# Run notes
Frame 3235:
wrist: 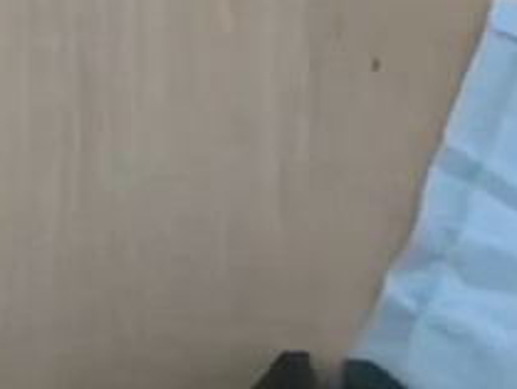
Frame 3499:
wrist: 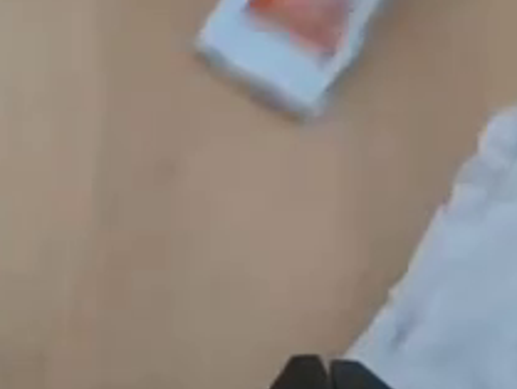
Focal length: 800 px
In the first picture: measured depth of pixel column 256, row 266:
3.9 in
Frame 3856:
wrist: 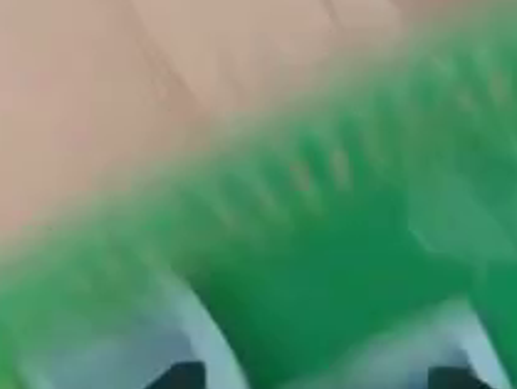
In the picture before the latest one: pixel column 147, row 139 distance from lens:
6.1 in
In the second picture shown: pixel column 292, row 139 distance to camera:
6.3 in
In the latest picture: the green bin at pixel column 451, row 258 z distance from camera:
6.6 in
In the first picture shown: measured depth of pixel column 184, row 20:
4.0 in
